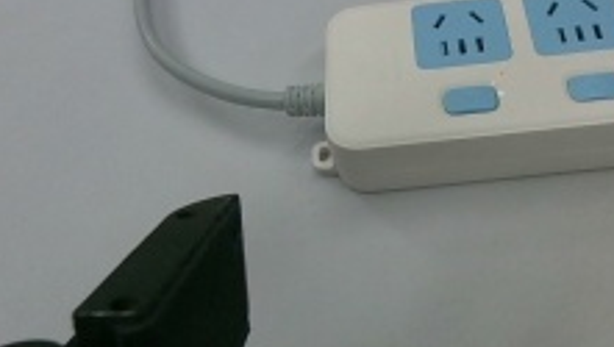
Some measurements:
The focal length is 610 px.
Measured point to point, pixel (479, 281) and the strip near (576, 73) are 8 centimetres apart.
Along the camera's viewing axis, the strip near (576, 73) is 20 centimetres out.
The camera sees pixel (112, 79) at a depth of 29 centimetres.
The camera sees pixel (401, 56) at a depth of 22 centimetres.
